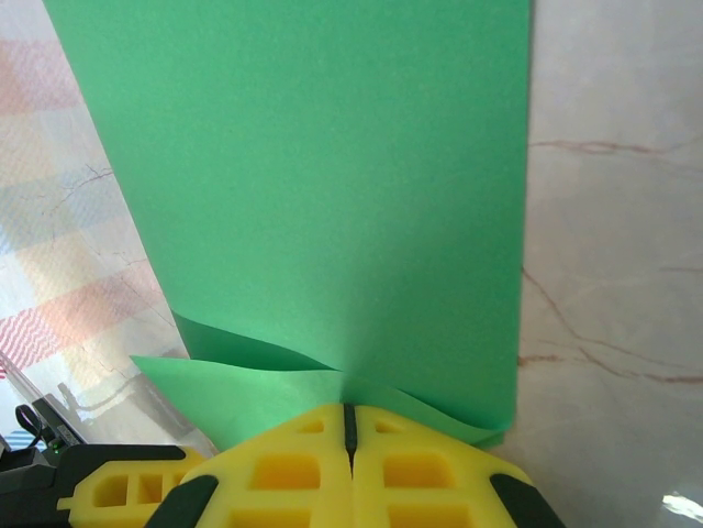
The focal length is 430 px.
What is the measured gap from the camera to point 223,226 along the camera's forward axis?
9.4cm

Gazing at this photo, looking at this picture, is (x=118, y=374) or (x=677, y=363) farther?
(x=118, y=374)

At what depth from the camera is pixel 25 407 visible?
1.575 feet

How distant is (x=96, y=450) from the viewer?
0.148 m

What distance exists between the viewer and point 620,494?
0.060m

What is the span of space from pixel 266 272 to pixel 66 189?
10.6 cm

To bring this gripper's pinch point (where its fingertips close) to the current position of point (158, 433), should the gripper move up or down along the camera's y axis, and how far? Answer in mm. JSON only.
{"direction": "down", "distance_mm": 47}

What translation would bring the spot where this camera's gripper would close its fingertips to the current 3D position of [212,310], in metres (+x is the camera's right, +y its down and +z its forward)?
(-0.037, -0.023, 0.022)

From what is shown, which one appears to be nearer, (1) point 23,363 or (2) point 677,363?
(2) point 677,363

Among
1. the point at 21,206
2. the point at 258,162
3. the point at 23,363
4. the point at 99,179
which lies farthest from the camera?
the point at 23,363

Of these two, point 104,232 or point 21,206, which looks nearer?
point 104,232

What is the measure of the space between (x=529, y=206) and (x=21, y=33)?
0.148 meters

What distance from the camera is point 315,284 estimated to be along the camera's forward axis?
83mm

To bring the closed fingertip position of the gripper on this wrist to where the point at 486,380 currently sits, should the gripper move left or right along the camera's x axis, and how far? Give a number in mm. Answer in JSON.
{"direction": "right", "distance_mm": 20}

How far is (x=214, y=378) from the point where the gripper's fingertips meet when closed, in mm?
43

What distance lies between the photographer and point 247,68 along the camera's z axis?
71 mm

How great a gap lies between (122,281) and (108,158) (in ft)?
0.180

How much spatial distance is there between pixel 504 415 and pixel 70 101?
0.135 m

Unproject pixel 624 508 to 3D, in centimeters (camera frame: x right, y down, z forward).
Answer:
(3.9, 3.4, 6.1)

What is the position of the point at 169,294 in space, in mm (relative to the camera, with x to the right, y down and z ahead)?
(-52, 8, 127)

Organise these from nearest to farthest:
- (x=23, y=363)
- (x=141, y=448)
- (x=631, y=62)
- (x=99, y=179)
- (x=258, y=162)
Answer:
(x=631, y=62)
(x=258, y=162)
(x=99, y=179)
(x=141, y=448)
(x=23, y=363)

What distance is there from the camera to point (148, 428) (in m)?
0.217

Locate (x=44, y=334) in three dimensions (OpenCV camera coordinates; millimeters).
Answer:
(-212, 49, 301)

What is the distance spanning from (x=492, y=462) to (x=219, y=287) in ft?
0.238

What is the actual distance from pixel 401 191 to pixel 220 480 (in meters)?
0.049

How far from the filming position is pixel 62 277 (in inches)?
8.10

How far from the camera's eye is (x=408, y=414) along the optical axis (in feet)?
0.263
